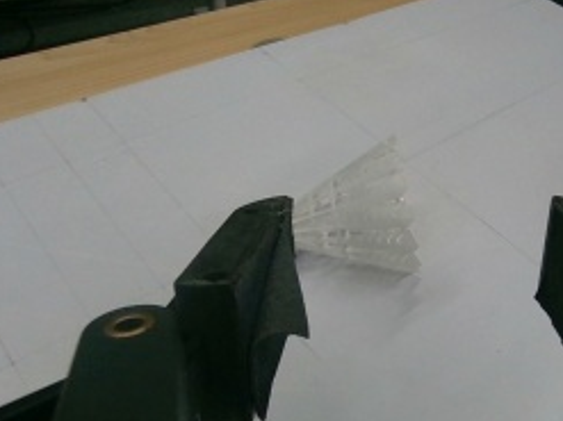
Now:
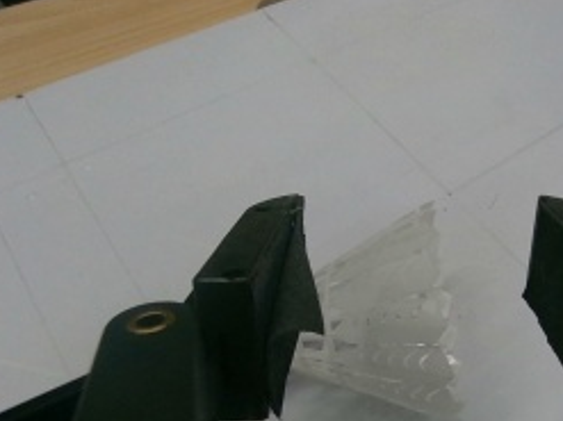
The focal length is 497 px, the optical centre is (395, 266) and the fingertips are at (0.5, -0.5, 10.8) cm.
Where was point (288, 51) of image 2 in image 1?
[280, 74]
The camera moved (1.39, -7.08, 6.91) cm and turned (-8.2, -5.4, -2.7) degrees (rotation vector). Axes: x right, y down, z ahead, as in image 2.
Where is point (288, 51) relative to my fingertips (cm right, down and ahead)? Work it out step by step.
Match in image 1: (280, 74)
Lens distortion: small
Corrected for the turn = (280, 74) rotated by (8.2, 5.4, 2.7) degrees = (334, -14)
Disparity in y = -14 - 51 = -65 px
Pixels from centre = -14 - 266 = -280 px
Depth = (focal length * move down - pixels from centre * move ahead) / disparity = (497 * (-7.08) - (-280) * 6.91) / (-65) = (-3518.76 - (-1934.8)) / (-65) = -1583.96 / (-65) = 24.4 cm
Right of the camera = (x - centre x) * depth / focal length = (288 - 395) * 24.4 / 497 = -5.3 cm
Down from the camera = (y - centre y) * depth / focal length = (51 - 266) * 24.4 / 497 = -10.6 cm
Offset = (right, down, depth) - fingertips = (-5.3, -10.6, 24.4) - (0.5, -0.5, 10.8) = (-5.8, -10.1, 13.6) cm
Would the fingertips close on that exact spot? no
